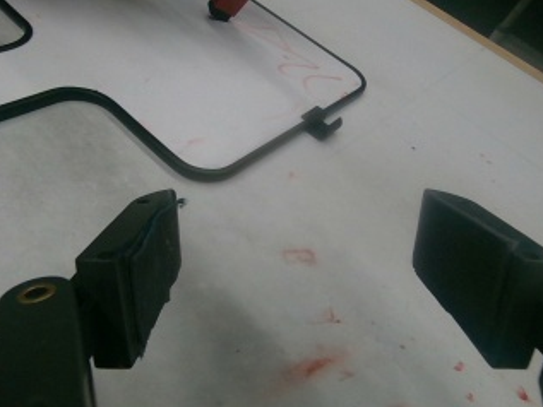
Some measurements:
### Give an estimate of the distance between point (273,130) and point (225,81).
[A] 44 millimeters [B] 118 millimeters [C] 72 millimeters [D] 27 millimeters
[A] 44 millimeters

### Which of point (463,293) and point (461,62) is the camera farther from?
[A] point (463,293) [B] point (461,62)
[B] point (461,62)

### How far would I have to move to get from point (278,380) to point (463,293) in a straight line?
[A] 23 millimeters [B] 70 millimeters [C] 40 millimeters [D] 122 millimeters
[B] 70 millimeters

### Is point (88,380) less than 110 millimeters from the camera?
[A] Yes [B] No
[A] Yes

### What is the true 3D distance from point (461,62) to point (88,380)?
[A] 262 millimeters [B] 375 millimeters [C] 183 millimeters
[B] 375 millimeters

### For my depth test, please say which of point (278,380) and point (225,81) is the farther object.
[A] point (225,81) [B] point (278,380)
[A] point (225,81)

